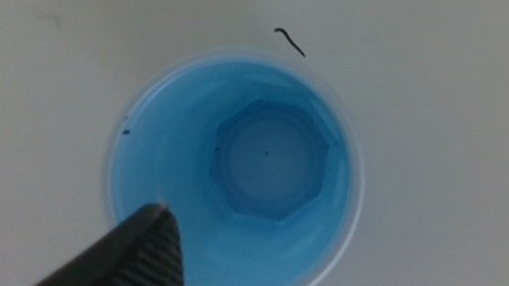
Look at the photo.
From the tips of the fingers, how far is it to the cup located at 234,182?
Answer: About 17.0 cm.
